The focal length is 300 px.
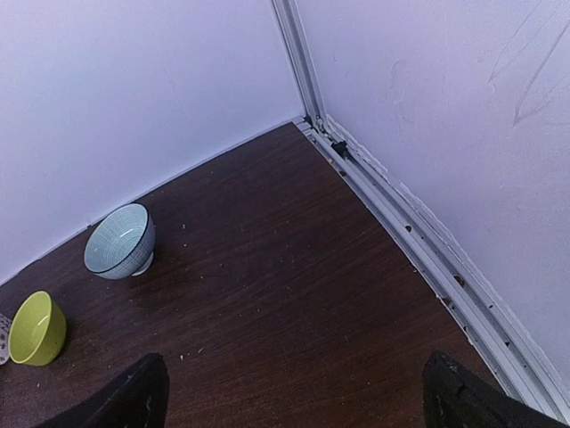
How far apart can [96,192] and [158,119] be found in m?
0.185

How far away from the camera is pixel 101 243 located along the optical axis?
36.0 centimetres

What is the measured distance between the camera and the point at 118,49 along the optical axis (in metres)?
0.358

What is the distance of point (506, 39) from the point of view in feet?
0.422

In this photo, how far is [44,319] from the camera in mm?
330

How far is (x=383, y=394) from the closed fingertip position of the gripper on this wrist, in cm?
16.0

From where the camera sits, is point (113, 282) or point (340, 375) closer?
point (340, 375)

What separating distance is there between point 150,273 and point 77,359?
0.162 metres

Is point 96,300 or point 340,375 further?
point 96,300

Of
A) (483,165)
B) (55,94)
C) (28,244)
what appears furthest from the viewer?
(28,244)

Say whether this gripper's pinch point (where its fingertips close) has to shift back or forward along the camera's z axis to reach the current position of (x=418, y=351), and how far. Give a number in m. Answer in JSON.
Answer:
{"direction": "forward", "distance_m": 0.125}

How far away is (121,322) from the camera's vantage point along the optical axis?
319mm

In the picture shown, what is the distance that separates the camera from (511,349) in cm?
20.7

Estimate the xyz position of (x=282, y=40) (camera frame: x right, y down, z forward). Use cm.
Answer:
(-1.1, -27.9, 43.9)

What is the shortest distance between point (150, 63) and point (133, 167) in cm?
18.4

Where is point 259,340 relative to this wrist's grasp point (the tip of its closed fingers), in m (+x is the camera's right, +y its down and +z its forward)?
(-0.030, 0.065, 0.173)

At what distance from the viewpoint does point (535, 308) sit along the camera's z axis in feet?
0.643

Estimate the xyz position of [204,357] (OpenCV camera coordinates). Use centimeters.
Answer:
(-8.4, 14.2, 26.6)

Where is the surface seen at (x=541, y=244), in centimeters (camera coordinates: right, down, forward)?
(19.1, 2.5, 17.3)

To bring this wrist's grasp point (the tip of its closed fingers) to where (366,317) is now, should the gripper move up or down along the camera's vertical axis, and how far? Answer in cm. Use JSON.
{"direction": "down", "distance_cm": 4.0}

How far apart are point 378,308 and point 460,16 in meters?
0.244

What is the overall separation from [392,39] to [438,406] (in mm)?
280

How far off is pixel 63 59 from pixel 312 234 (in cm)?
44.7

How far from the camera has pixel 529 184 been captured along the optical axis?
0.167m

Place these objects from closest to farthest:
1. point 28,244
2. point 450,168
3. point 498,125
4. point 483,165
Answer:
point 498,125 < point 483,165 < point 450,168 < point 28,244

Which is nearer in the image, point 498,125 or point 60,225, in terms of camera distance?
point 498,125

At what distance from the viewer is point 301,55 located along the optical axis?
0.447m
